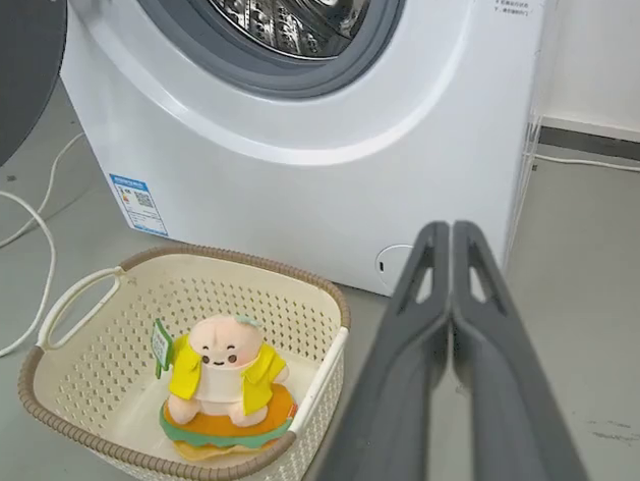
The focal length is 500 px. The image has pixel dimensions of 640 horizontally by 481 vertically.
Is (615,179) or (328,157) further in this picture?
(615,179)

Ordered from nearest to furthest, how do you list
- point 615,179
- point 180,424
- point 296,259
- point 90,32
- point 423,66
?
point 423,66, point 180,424, point 90,32, point 296,259, point 615,179

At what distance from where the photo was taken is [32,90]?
2.015 ft

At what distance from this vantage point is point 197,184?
29.20 inches

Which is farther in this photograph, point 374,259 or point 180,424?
point 374,259

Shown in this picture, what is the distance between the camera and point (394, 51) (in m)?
0.488

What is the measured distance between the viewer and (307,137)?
24.06 inches

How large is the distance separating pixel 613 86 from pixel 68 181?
108.3 centimetres

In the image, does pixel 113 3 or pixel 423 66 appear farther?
pixel 113 3

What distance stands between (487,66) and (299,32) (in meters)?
0.238

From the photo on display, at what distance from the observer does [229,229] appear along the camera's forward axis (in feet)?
2.555

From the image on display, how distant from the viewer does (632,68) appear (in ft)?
2.701

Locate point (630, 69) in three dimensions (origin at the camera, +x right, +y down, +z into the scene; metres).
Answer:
(0.580, -0.325, 0.827)

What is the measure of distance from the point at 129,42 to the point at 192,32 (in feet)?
0.295

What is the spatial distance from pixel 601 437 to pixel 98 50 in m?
0.770

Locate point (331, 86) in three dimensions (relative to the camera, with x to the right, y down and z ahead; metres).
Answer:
(0.012, -0.171, 0.552)

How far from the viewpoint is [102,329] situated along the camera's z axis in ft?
2.110

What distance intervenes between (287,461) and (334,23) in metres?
0.441

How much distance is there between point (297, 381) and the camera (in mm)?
650

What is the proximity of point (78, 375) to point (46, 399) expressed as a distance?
0.183 feet

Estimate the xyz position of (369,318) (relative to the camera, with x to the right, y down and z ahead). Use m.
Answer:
(0.070, 0.108, 0.712)

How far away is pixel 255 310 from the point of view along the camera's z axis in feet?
2.221

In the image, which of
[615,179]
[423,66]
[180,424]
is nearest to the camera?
[423,66]
